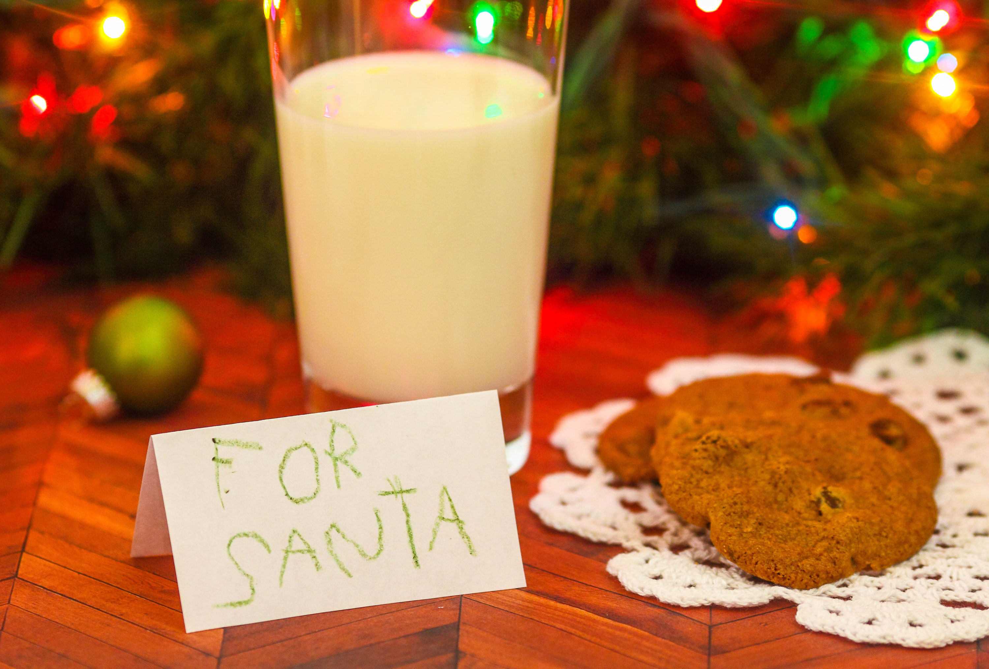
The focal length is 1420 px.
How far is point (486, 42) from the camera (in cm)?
35.8
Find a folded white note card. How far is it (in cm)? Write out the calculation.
Pixel: (332, 510)
Endpoints: (134, 531), (510, 492)
Span in pixels = √((510 − 134)² + (531 − 492)²) = 378 px
Real span ≈ 8.7 cm
Distance = focal length × real span ÷ span in pixels = 1420 × 8.7 ÷ 378 = 32.7 cm
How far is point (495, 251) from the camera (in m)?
0.358
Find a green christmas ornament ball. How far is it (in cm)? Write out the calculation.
Pixel: (146, 353)
Endpoints: (119, 303), (176, 405)
Span in pixels = √((176 − 119)² + (405 − 303)²) = 117 px
Real span ≈ 3.3 cm
Distance = focal length × real span ÷ span in pixels = 1420 × 3.3 ÷ 117 = 40.1 cm
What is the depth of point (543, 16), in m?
0.353
